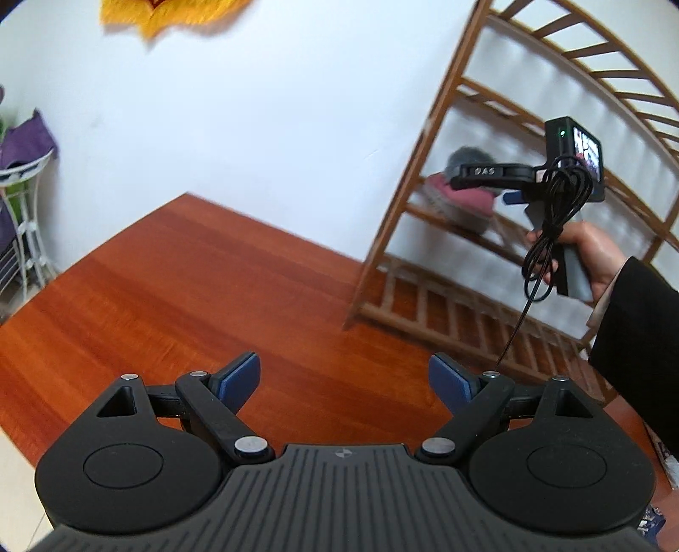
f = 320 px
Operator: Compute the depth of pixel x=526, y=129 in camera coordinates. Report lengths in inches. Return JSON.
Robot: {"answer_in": 19.9}
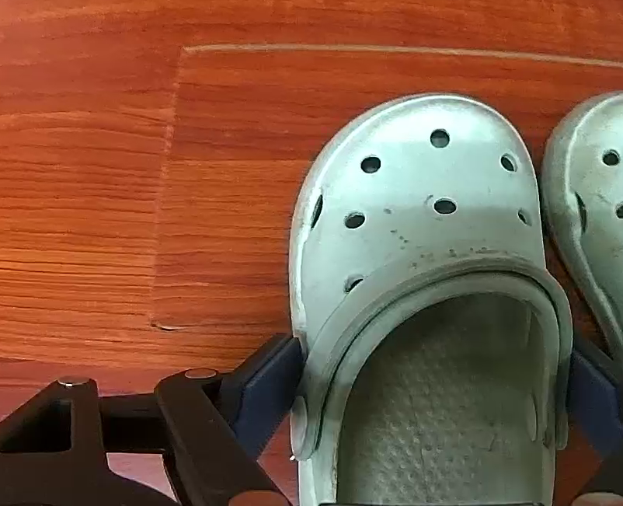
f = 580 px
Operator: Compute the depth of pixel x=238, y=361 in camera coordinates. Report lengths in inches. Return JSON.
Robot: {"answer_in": 7.7}
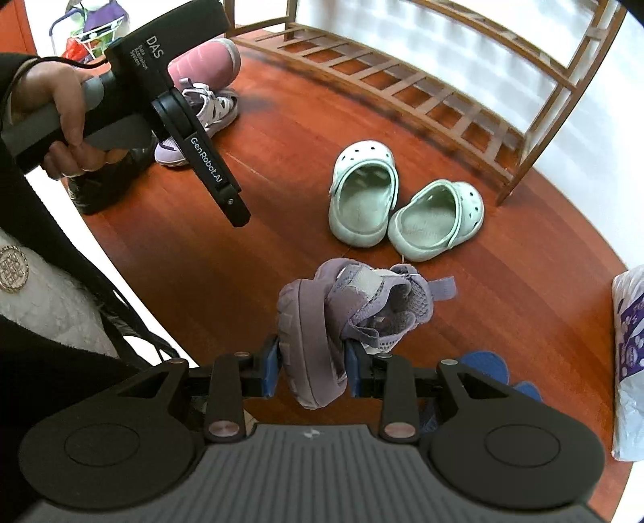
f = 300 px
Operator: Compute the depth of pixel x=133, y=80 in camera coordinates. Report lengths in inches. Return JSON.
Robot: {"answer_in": 5.3}
